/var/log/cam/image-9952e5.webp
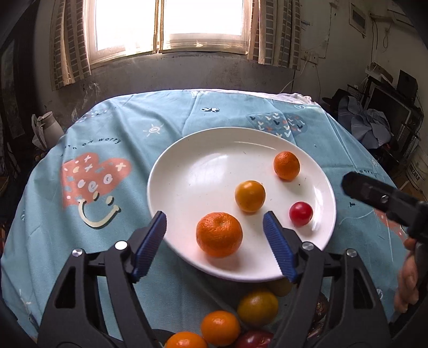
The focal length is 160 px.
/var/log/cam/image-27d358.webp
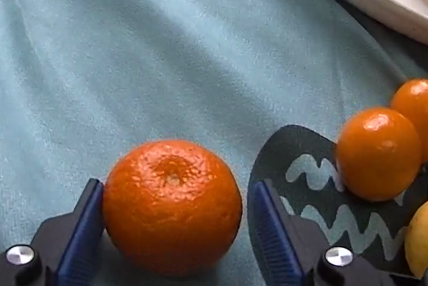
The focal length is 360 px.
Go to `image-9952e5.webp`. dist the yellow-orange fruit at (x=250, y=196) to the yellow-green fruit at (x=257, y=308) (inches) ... 4.7
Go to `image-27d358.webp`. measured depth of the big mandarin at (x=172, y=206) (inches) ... 3.9
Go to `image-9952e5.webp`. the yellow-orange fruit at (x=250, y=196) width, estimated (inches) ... 1.5
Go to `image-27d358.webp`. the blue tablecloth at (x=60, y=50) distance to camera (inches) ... 7.0
